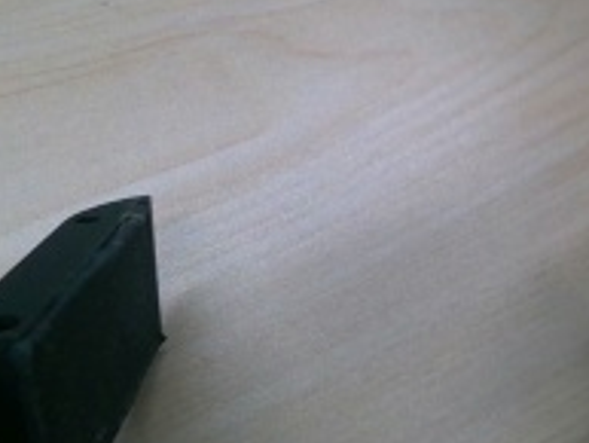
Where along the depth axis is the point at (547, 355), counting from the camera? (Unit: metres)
0.100
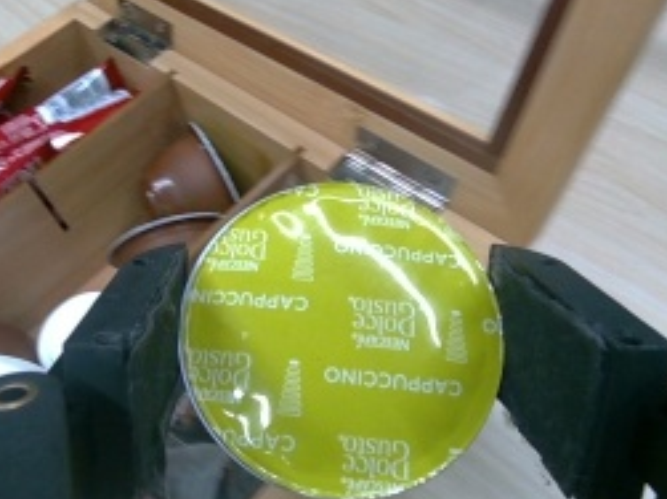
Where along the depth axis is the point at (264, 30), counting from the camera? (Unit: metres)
0.212
